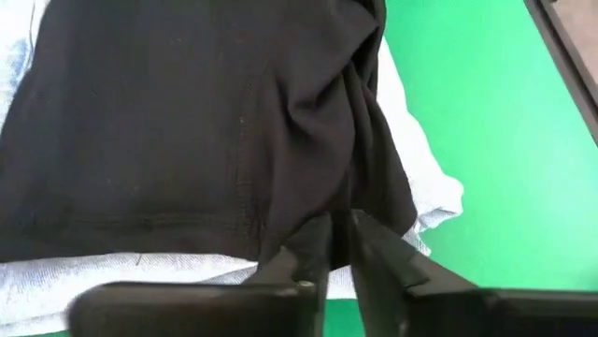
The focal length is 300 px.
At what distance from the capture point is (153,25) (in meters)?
0.148

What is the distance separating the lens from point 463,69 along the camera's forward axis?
216mm

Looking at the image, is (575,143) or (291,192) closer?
(291,192)

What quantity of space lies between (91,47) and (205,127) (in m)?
0.074

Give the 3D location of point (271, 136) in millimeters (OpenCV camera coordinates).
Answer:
(-12, -14, 123)

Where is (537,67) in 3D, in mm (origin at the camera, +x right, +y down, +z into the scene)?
(168, -74, 213)

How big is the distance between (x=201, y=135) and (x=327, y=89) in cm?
5.7

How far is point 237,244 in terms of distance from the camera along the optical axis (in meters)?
0.117

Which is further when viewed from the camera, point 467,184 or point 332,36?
point 467,184

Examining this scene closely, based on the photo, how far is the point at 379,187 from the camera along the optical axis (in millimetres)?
120

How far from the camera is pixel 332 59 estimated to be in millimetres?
130

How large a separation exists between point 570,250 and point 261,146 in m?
0.182

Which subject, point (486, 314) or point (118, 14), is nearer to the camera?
point (486, 314)

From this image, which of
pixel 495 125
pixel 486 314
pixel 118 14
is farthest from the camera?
pixel 495 125

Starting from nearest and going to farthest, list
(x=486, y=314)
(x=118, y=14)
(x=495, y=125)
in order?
1. (x=486, y=314)
2. (x=118, y=14)
3. (x=495, y=125)

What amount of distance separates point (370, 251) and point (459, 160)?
0.146 metres

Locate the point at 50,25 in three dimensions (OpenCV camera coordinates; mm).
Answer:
(-123, -72, 147)

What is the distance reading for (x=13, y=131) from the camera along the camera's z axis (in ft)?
0.426

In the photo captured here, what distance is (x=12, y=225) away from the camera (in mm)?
115

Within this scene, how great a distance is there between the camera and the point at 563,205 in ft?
0.583

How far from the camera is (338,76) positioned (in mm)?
130

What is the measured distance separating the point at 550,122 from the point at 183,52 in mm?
228
